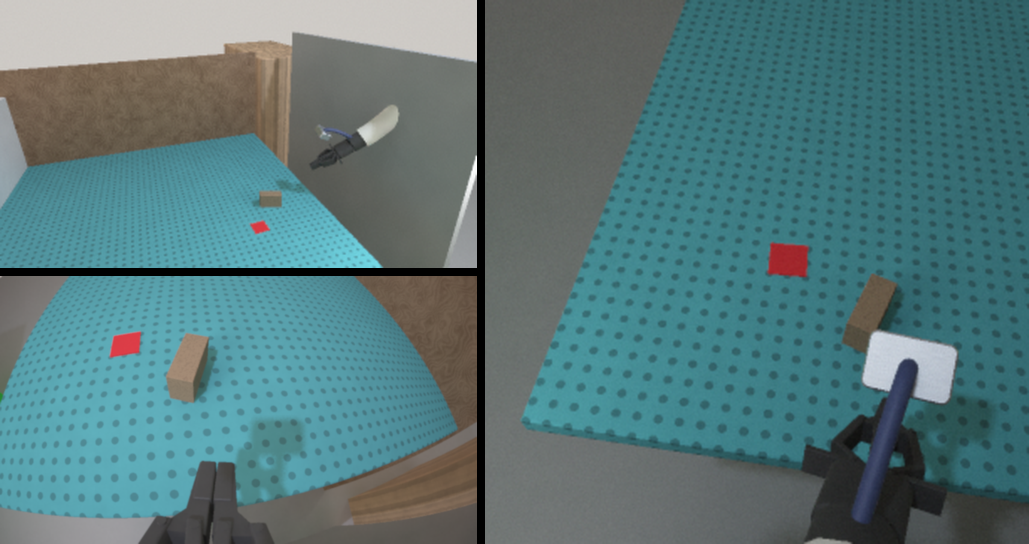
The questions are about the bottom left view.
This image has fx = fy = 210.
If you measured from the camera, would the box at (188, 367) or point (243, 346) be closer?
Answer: The box at (188, 367).
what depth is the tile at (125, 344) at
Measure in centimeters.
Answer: Roughly 32 cm.
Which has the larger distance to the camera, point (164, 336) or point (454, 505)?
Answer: Point (454, 505).
